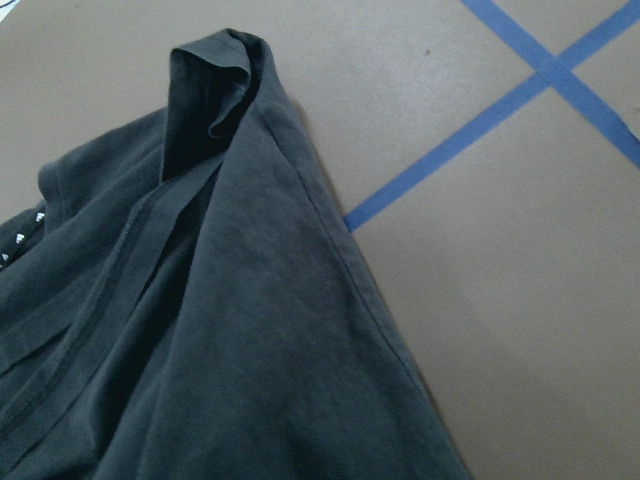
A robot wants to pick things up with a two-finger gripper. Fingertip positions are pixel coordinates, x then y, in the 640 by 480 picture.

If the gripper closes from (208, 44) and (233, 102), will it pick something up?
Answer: No

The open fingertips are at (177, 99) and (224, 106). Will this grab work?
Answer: Yes

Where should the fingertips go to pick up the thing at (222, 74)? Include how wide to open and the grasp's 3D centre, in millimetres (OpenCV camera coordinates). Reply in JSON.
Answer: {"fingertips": [[166, 107], [225, 125]], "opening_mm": 52, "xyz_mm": [-72, -70, 262]}

